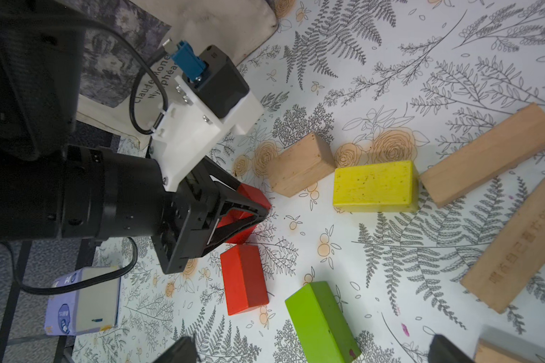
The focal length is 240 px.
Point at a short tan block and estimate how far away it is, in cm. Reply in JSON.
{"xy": [300, 165], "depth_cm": 22.1}
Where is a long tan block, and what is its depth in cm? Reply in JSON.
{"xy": [491, 154], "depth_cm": 15.6}
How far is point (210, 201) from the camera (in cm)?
18.9
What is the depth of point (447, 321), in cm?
16.4
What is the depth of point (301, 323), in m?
0.191
